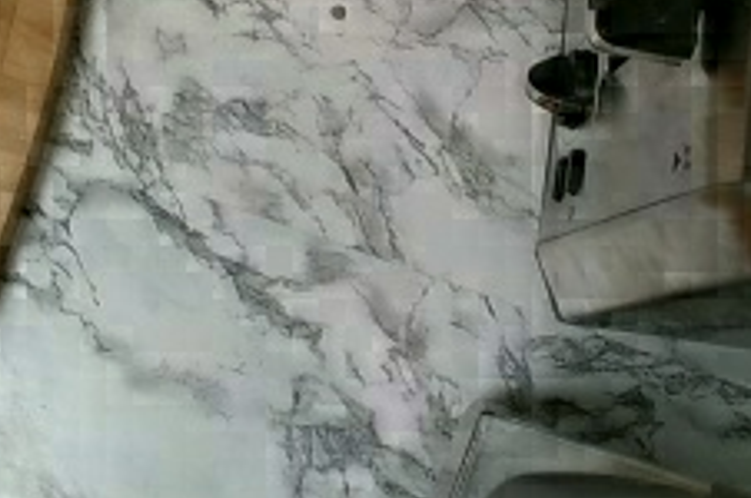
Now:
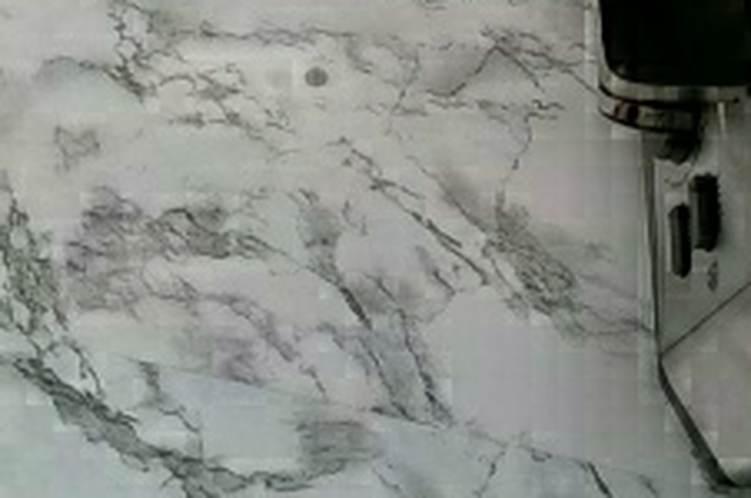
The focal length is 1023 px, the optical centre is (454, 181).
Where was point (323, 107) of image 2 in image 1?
[341, 36]
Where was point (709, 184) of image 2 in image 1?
[580, 157]
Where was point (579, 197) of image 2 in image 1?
[507, 122]
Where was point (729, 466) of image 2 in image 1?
[565, 312]
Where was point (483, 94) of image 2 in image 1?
[454, 39]
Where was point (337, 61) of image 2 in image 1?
[354, 1]
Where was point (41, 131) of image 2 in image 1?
[146, 30]
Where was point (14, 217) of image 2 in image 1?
[128, 92]
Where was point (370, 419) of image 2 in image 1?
[353, 254]
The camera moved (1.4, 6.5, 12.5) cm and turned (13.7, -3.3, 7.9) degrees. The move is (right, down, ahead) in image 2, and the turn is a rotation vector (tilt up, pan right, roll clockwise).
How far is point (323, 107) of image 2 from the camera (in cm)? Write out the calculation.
Same point in image 1: (341, 36)
Lens distortion: small
Without the rotation = (341, 36) rotated by (-13.7, 3.3, -7.9) degrees = (399, 294)
Shift in y = 294 - 107 = 187 px
Pixels from centre = 294 - 181 = 113 px
Depth = (focal length * move down - pixels from centre * move ahead) / shift = (1023 * 6.5 - 113 * 12.5) / 187 = (6649.5 - 1412.5) / 187 = 5237 / 187 = 28.0 cm
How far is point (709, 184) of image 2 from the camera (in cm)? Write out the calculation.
Same point in image 1: (580, 157)
Lens distortion: small
Without the rotation = (580, 157) rotated by (-13.7, 3.3, -7.9) degrees = (656, 383)
Shift in y = 383 - 184 = 199 px
Pixels from centre = 383 - 181 = 202 px
Depth = (focal length * move down - pixels from centre * move ahead) / shift = (1023 * 6.5 - 202 * 12.5) / 199 = (6649.5 - 2525) / 199 = 4124.5 / 199 = 20.7 cm
